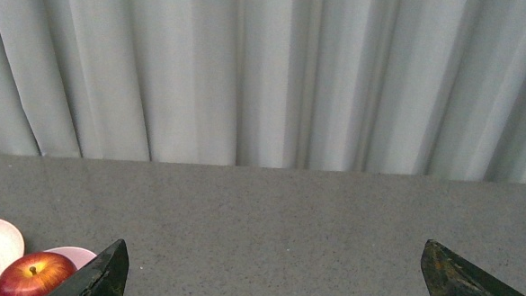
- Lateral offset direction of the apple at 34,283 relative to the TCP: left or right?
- Left.
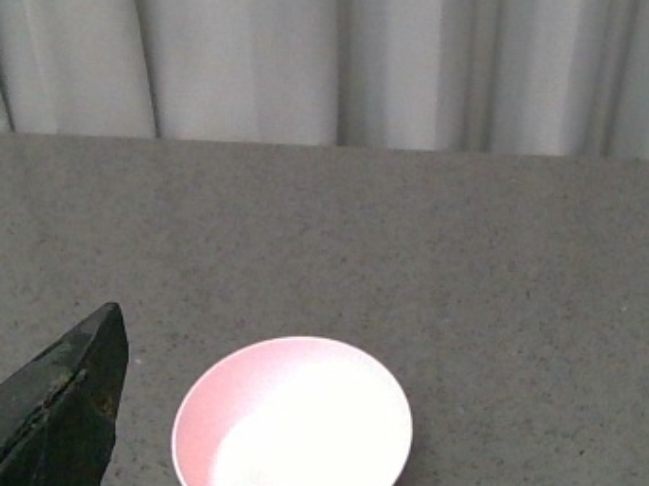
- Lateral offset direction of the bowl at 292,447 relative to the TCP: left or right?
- Left.
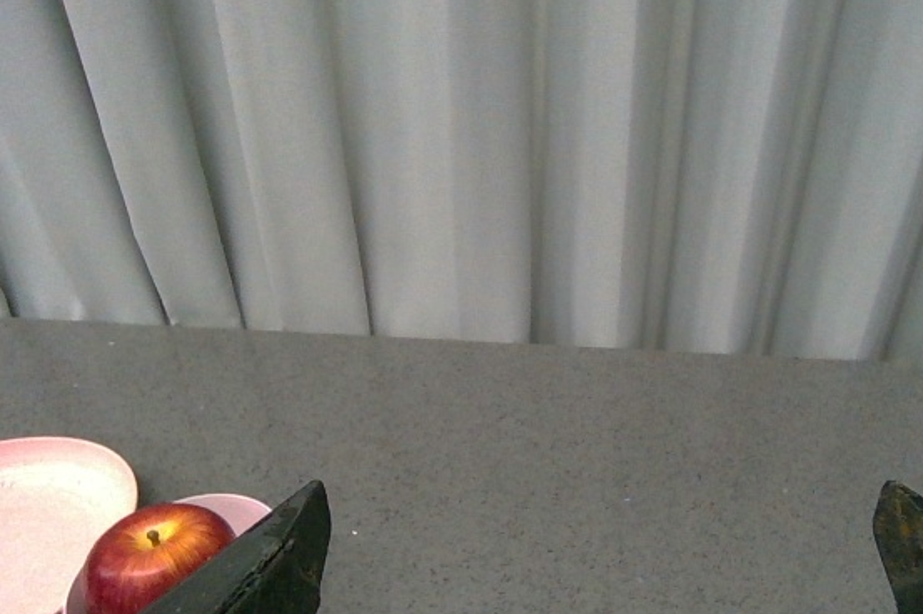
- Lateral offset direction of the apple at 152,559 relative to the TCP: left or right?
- Left.
